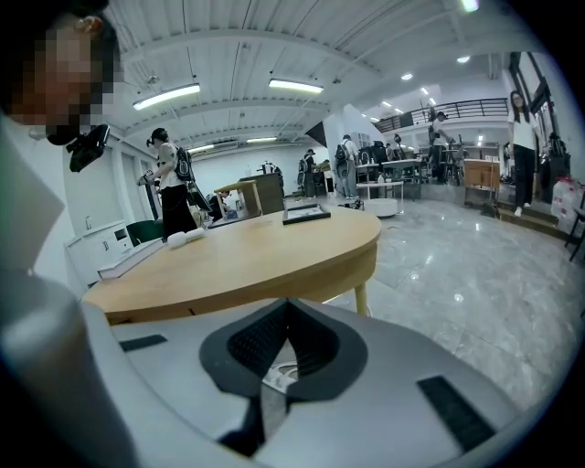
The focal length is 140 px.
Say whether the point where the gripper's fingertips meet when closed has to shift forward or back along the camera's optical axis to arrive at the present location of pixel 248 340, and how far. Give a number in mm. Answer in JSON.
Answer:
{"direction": "back", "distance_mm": 33}

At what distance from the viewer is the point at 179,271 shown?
24.5 cm

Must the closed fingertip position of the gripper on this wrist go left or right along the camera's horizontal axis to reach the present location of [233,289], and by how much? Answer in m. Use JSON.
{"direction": "left", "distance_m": 0.072}

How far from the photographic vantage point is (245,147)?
4.503 metres

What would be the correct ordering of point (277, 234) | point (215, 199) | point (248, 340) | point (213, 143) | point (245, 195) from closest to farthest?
point (248, 340) < point (277, 234) < point (245, 195) < point (215, 199) < point (213, 143)

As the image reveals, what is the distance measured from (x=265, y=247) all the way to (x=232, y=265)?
0.267 ft

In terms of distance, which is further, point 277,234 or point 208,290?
point 277,234

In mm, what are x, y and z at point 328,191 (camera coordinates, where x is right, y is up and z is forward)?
(1157, 1191, 4050)

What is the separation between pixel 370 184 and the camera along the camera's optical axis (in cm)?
141.5

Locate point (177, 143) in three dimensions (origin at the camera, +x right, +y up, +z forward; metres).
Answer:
(-3.699, 2.879, 3.337)

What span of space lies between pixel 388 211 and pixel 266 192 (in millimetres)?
1499

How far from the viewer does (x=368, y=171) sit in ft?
9.606

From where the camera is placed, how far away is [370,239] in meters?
0.239

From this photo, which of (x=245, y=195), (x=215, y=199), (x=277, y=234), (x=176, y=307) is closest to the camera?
(x=176, y=307)

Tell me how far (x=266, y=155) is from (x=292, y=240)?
5346 mm

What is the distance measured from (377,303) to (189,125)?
5082 mm

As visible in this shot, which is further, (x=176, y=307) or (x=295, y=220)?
(x=295, y=220)

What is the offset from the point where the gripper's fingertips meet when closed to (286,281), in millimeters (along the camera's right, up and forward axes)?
(1, -21, 90)

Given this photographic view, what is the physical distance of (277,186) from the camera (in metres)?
1.627

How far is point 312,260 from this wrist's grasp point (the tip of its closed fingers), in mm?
114

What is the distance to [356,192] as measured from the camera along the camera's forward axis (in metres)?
3.200

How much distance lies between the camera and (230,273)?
0.710ft

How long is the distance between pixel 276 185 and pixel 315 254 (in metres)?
1.522

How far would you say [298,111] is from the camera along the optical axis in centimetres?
343.2

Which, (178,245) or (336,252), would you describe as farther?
(178,245)

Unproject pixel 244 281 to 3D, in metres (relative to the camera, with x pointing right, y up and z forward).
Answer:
(-0.067, -0.075, 0.190)

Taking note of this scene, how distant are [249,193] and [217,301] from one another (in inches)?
57.56
